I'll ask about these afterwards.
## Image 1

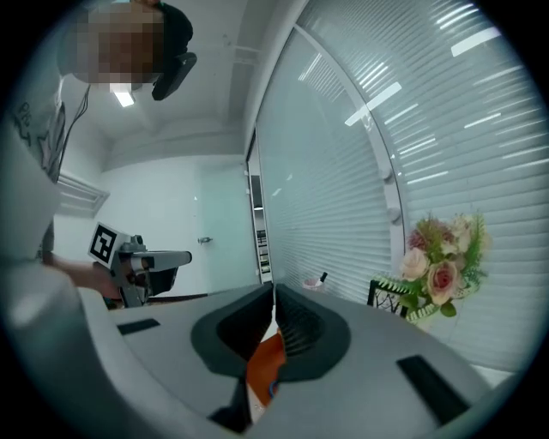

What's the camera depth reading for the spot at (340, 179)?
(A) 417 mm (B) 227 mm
A
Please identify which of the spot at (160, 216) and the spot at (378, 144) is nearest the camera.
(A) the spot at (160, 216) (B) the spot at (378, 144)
B
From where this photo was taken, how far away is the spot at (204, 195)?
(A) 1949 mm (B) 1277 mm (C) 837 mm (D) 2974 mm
A
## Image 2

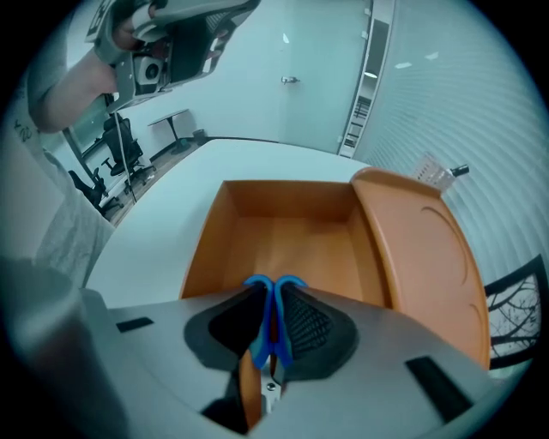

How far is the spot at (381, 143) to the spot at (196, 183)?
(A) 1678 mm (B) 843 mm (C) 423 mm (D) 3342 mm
B
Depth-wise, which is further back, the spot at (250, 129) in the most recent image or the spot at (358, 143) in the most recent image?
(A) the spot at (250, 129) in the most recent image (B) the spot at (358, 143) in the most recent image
A
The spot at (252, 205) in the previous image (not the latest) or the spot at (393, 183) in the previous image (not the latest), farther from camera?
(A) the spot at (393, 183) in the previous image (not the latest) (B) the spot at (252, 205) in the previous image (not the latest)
B
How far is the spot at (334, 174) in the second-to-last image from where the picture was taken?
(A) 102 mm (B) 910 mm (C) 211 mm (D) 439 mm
D
